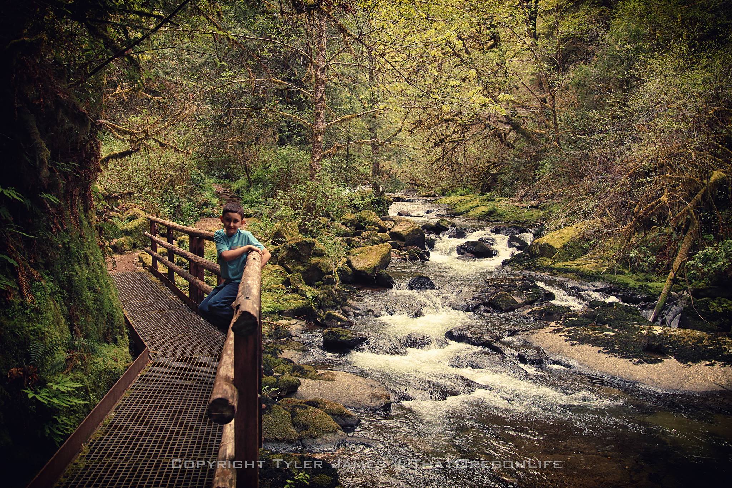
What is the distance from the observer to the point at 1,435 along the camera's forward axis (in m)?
2.68

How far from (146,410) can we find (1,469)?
1067mm

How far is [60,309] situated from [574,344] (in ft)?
29.0

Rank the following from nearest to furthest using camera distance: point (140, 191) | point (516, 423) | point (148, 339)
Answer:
point (148, 339) → point (516, 423) → point (140, 191)

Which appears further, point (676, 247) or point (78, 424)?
point (676, 247)

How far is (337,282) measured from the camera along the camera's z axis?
38.3 ft

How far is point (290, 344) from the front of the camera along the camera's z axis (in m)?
8.46

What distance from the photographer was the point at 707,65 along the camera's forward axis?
10617mm

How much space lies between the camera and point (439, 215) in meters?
23.5

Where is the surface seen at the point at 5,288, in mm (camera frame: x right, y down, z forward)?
(-2478, 307, 2930)

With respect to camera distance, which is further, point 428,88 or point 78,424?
point 428,88

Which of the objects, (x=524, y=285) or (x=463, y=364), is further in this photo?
(x=524, y=285)

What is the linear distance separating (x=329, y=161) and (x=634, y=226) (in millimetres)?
11050

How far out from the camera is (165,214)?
44.8 ft

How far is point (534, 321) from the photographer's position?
10.3 meters

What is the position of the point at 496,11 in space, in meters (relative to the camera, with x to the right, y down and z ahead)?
(5.38, -9.53, 17.50)

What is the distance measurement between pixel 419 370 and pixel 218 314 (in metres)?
4.85

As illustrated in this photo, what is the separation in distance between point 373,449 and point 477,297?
704 cm

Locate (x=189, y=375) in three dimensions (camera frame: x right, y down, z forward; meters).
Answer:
(-1.75, 1.31, 4.23)

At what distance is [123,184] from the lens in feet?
44.9

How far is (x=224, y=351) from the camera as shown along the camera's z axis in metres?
2.39

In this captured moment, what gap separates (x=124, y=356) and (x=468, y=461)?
13.7ft

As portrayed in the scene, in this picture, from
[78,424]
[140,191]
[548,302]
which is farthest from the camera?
[140,191]
